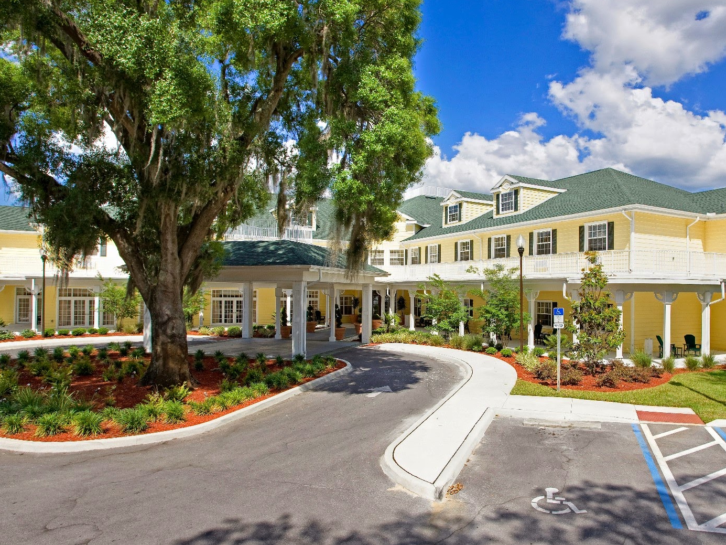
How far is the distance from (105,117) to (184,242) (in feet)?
11.2

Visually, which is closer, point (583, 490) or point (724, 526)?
point (724, 526)

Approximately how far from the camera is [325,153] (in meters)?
12.0

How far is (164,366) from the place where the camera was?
1347cm

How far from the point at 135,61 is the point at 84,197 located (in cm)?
338

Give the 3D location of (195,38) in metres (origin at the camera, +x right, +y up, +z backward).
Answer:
(-3.12, 4.43, -10.51)

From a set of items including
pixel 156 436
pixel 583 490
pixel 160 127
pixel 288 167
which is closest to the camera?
pixel 583 490

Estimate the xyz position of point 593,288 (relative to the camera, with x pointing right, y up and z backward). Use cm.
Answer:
(723, -50, -1545)

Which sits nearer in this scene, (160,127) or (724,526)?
(724,526)

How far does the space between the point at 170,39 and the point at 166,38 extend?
0.07m

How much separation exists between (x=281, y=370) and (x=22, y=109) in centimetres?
916

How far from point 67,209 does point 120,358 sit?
9255mm

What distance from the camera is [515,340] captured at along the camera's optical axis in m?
24.9

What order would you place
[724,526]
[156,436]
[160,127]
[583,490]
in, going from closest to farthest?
[724,526]
[583,490]
[156,436]
[160,127]

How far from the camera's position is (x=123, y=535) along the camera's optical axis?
5.79m

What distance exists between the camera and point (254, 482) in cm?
733

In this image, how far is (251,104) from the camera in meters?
13.5

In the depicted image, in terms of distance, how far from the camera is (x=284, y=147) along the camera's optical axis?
1540cm

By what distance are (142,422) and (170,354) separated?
141 inches

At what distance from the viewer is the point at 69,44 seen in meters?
11.8

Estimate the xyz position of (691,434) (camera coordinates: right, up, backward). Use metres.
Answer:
(6.28, -3.10, -9.08)

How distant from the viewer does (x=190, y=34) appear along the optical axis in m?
10.5

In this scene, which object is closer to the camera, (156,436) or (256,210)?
(156,436)
